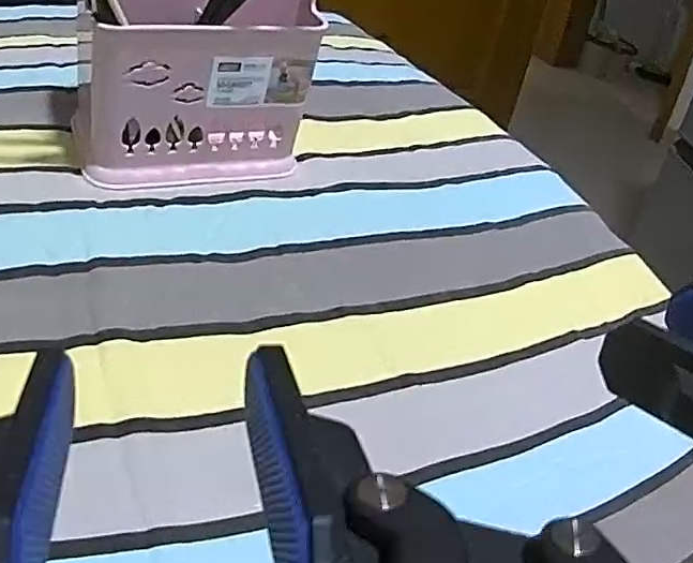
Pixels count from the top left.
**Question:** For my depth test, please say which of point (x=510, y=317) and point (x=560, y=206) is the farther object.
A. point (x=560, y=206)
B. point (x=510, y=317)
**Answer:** A

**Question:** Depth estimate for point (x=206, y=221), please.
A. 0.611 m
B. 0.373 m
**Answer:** B

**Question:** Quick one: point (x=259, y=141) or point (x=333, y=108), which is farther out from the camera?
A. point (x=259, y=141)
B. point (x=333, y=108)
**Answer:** B

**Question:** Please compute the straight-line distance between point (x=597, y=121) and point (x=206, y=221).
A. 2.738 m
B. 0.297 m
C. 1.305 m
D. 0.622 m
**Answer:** A

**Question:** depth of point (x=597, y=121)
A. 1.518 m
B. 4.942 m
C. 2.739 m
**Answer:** C

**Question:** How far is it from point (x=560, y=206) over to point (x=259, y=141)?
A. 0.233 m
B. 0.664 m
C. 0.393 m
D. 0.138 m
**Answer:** A

